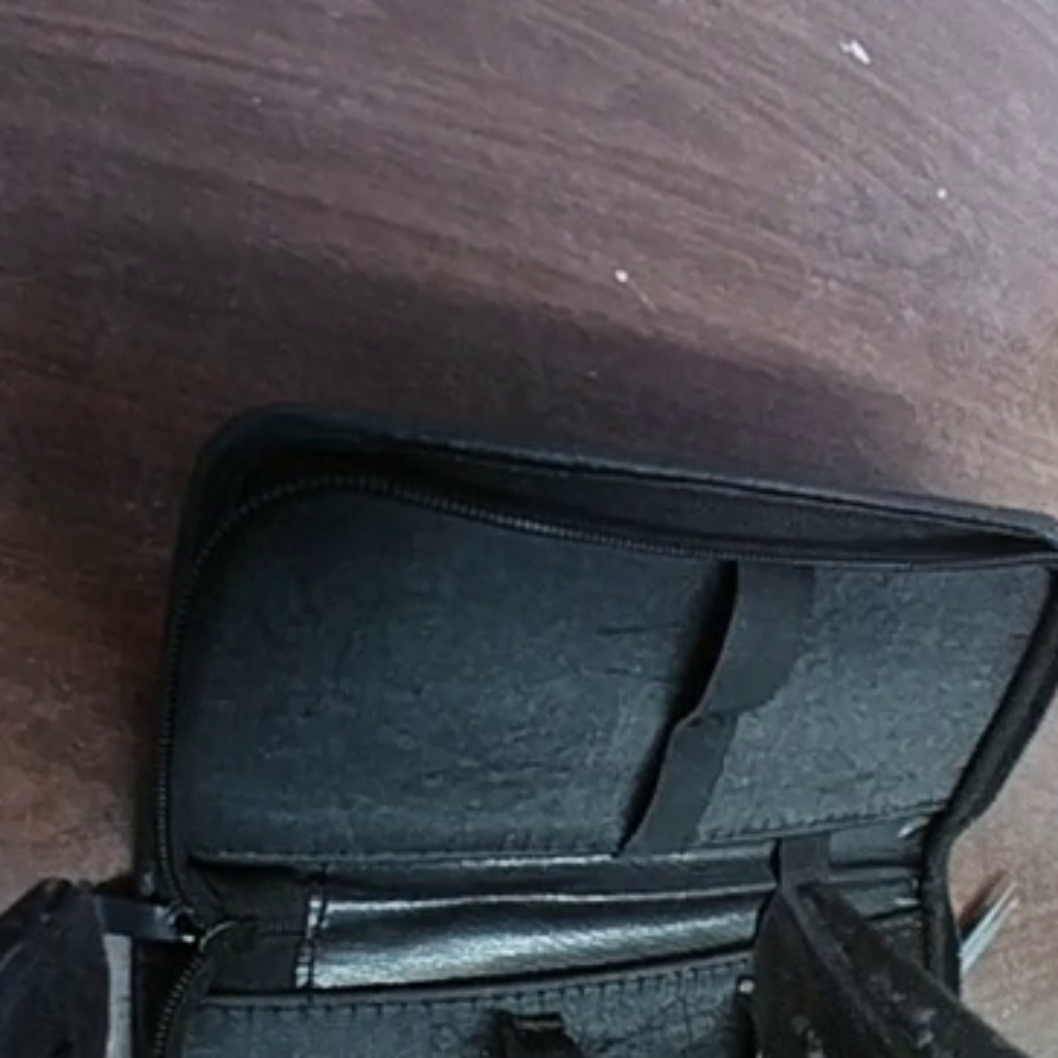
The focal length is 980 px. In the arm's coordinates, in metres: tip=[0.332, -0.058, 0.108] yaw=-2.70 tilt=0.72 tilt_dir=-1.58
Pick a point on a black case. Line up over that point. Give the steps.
Black case: at (518, 722)
Where the gripper would land: (271, 817)
Offset right in the picture ≈ 0.043 m
Offset up in the picture ≈ 0.018 m
Picture right, in the arm's axes = (cos(yaw), sin(yaw)) = (cos(-2.70), sin(-2.70)) = (-0.904, -0.427)
Picture up, in the arm's axes = (-sin(yaw), cos(yaw)) = (0.427, -0.904)
Move = offset right * picture right + offset up * picture up = 0.043 * (-0.904, -0.427) + 0.018 * (0.427, -0.904) = (-0.031, -0.035) m
Target = tip + move = (0.332, -0.058) + (-0.031, -0.035) = (0.301, -0.093) m
Length of the move = sqrt((-0.031)^2 + (-0.035)^2) = 0.047 m
Lined up already (within 0.02 m)? 0.047 >= 0.02, so no
